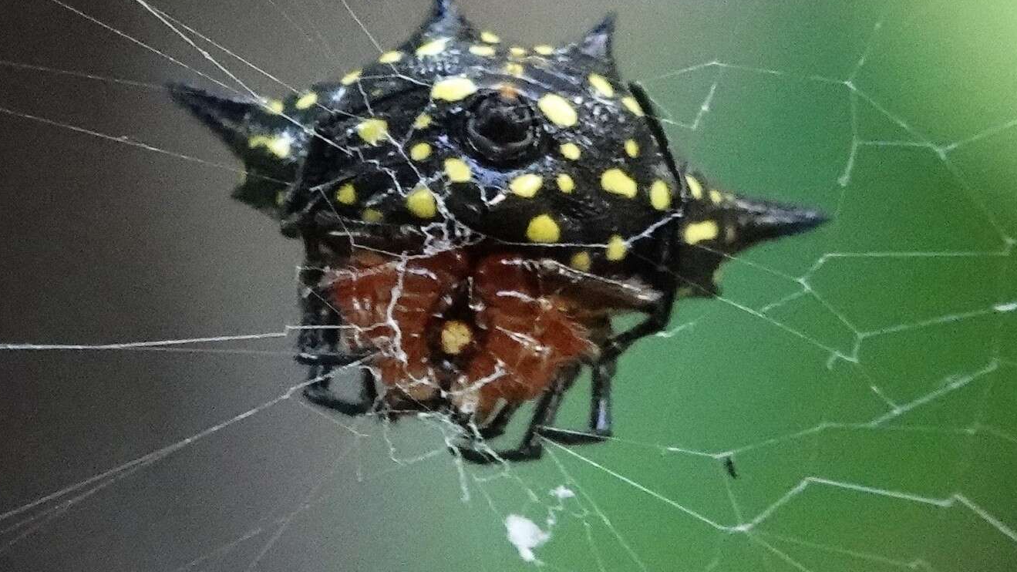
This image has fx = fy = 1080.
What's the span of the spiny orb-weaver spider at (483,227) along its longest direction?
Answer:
1.2 centimetres
